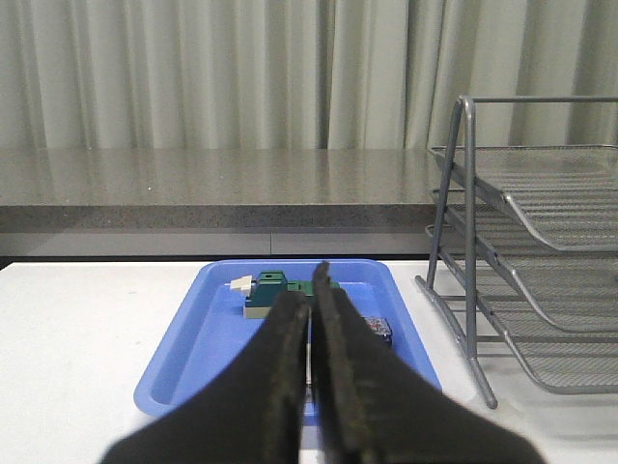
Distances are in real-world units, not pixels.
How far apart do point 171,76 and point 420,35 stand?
26.85 inches

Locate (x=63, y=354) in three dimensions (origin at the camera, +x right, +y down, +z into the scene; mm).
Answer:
(-267, 156, 517)

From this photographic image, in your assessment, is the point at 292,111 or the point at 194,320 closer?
the point at 194,320

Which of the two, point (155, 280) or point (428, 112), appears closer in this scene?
point (155, 280)

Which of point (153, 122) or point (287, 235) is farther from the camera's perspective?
point (153, 122)

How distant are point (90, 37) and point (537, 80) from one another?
3.984 ft

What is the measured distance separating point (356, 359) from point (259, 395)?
0.72 inches

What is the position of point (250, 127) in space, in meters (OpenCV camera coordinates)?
(-0.168, -0.236, 1.343)

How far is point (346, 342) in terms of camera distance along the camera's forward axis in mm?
85

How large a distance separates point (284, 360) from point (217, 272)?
1.978 ft

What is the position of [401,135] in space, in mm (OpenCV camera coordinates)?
(258, -211, 1338)

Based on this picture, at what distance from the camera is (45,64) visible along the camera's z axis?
126.6cm

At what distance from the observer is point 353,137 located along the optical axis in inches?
53.68

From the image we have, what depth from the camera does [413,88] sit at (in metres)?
1.297

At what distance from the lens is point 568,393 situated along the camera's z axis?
381 mm

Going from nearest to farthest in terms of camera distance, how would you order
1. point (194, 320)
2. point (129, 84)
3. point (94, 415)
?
point (94, 415) → point (194, 320) → point (129, 84)

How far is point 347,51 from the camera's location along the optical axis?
4.199 feet

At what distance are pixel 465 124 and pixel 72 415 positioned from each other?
0.456 m

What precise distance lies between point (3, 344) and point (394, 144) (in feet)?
3.433

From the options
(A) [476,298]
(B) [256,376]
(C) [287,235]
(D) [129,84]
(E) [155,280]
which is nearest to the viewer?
(B) [256,376]

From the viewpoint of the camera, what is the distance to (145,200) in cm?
77.5

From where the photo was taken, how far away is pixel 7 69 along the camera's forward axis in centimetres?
127.5

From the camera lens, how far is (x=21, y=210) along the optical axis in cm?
74.3
